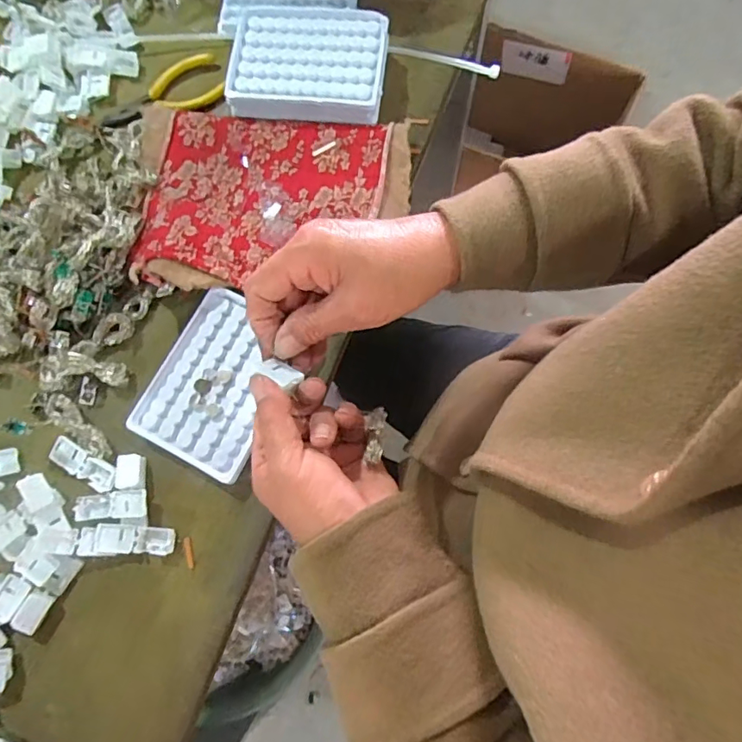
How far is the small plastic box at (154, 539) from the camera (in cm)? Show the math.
Edges: (135, 541), (176, 541)
True span across the line of sight ~ 3.0 cm
Span in pixels = 176 - 135 = 41 px
Focal length ~ 510 px
Depth = focal length * true span / span in pixels = 510 * 3.0 / 41 = 37.3 cm
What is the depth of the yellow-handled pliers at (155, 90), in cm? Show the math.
Edges: (99, 120), (223, 91)
True span across the line of sight ~ 11.6 cm
Span in pixels = sqrt((223 - 99)**2 + (120 - 91)**2) = 127 px
Depth = focal length * true span / span in pixels = 510 * 11.6 / 127 = 46.6 cm
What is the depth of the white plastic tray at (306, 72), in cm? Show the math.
Edges: (228, 64), (385, 64)
True span across the line of sight ~ 13.7 cm
Span in pixels = 385 - 228 = 157 px
Depth = focal length * true span / span in pixels = 510 * 13.7 / 157 = 44.5 cm
